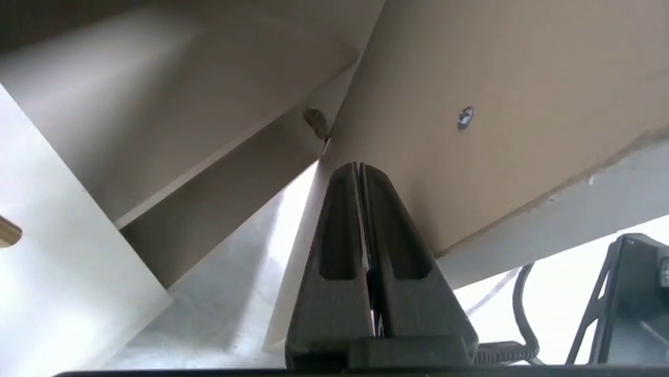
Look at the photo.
> Let me know the depth of the point at (120, 118). (in centimetres) Leave out the unit.
34.8
> need distance the point at (120, 118) to the point at (79, 123)
(in centimetres) Leave out the unit.
3.5
> which is deeper the point at (228, 317) or the point at (38, 180)
point at (228, 317)
> Is it the case that the point at (176, 44) lies farther from the camera than the point at (79, 123)? Answer yes or no.
yes
